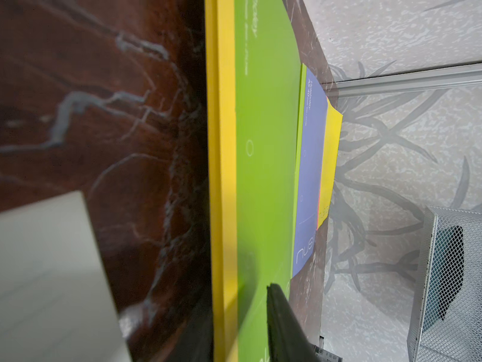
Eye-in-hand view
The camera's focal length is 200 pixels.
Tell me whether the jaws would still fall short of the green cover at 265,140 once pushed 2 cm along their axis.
yep
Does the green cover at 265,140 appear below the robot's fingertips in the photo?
nope
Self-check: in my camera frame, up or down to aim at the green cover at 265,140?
up
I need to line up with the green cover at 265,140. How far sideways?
1.3 cm to the right
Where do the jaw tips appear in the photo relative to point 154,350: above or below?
above
